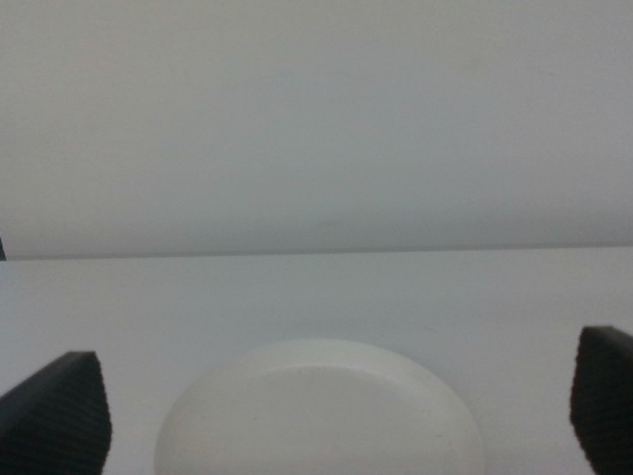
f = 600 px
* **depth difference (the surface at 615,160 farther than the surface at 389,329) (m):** 0.153
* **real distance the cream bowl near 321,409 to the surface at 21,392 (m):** 0.326
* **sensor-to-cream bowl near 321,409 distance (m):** 0.403
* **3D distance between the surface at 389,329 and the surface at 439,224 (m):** 0.211
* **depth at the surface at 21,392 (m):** 0.095
